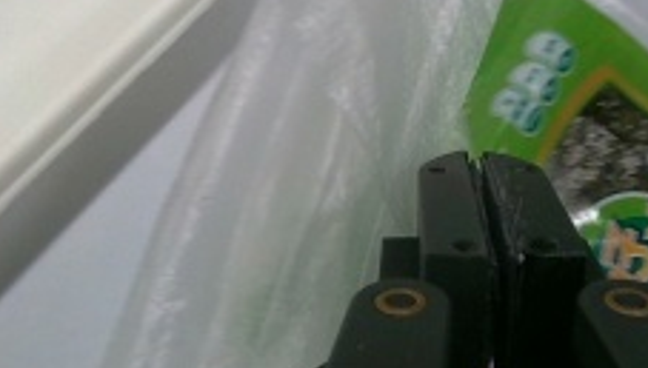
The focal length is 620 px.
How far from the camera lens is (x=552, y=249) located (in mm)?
75

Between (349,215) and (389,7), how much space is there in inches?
2.15

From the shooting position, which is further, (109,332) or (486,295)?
(109,332)

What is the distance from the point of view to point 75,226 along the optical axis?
133mm

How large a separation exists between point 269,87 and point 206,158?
2.1 cm

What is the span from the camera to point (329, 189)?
13.4cm

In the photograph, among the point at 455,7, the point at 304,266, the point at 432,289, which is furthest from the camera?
the point at 455,7

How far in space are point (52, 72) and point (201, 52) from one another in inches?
1.20

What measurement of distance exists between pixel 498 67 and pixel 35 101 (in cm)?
10.0

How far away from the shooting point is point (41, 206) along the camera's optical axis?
13.3 centimetres

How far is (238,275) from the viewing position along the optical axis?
0.14 metres

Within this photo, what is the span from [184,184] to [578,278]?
0.09 meters

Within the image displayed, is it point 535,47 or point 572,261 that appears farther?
point 535,47

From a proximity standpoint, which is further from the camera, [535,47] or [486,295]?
[535,47]

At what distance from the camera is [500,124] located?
0.438 ft

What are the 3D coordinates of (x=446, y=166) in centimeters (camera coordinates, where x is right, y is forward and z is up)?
(2.1, 10.3, 0.3)

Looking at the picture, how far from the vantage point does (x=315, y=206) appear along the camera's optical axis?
0.13 meters

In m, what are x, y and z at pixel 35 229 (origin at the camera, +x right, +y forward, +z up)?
(-0.056, 0.131, -0.009)

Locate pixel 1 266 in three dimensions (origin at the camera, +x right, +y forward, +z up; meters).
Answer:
(-0.061, 0.129, -0.016)

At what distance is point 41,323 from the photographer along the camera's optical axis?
0.419 feet

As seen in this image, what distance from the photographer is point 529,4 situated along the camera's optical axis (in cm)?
15.0

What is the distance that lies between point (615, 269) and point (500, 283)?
71mm

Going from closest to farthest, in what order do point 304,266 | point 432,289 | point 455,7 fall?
point 432,289 → point 304,266 → point 455,7
